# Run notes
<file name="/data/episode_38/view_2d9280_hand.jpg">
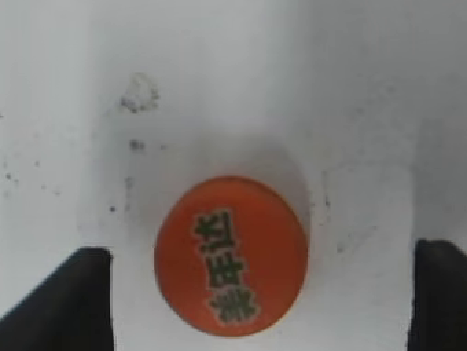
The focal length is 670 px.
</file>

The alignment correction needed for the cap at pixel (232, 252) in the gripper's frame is 5 millimetres left and 6 millimetres up.
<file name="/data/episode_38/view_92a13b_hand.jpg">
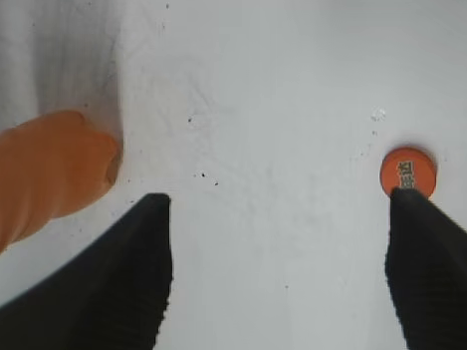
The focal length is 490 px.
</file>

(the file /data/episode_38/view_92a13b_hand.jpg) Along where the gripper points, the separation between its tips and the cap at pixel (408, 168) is 121 millimetres.
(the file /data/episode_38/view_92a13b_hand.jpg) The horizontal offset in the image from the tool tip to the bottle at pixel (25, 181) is 123 millimetres left.
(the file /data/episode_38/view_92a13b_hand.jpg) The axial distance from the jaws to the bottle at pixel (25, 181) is 113 millimetres.
